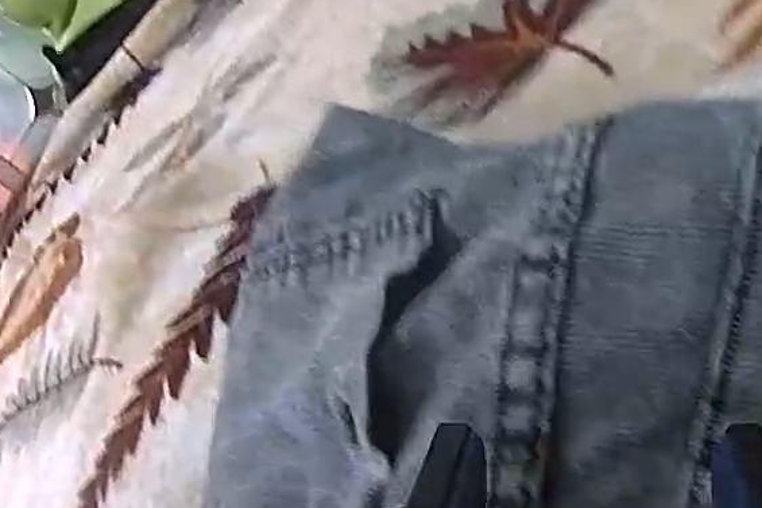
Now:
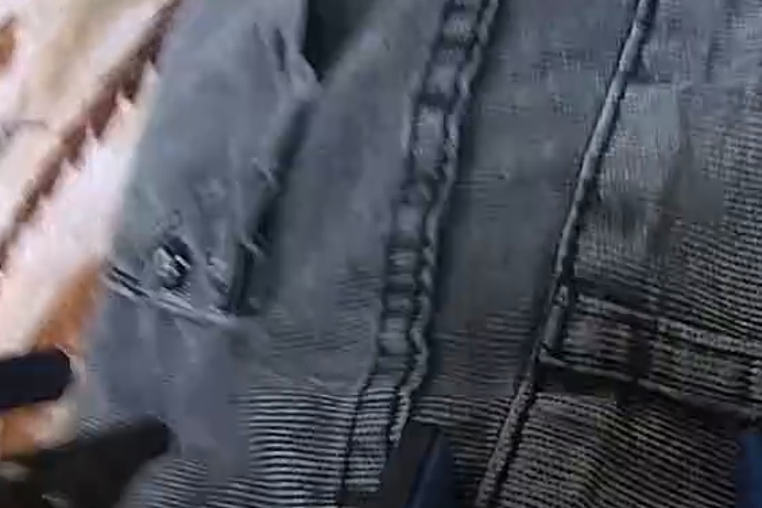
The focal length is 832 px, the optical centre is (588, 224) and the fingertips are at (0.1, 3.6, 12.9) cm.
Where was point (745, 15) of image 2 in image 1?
out of view
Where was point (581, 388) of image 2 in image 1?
out of view
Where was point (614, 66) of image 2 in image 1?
[685, 449]
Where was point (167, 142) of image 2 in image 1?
[240, 478]
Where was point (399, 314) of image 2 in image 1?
out of view
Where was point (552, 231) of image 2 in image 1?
out of view
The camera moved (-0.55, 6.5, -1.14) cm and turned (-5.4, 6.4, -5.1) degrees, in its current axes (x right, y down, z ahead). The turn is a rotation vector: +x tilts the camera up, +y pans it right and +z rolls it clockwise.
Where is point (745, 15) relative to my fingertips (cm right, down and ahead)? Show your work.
Match in image 1: out of view, so can't triangulate
Depth by eye ~ 14.8 cm
Right of the camera ~ 2.9 cm
Down from the camera ~ -3.9 cm
From the fingertips = (right, down, depth) - fingertips = (2.9, -3.9, 14.8) - (0.1, 3.6, 12.9) = (2.8, -7.5, 1.9) cm
Between the fingers? no
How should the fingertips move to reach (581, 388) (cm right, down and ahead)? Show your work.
Match in image 1: out of view, so can't triangulate
Depth by eye ~ 12.4 cm
Right of the camera = (x - centre x) * depth / focal length = (581 - 588) * 12.4 / 832 = -0.1 cm
Down from the camera = (y - centre y) * depth / focal length = (388 - 224) * 12.4 / 832 = 2.4 cm
From the fingertips = (right, down, depth) - fingertips = (-0.1, 2.4, 12.4) - (0.1, 3.6, 12.9) = (-0.2, -1.2, -0.5) cm
Between the fingers? maybe
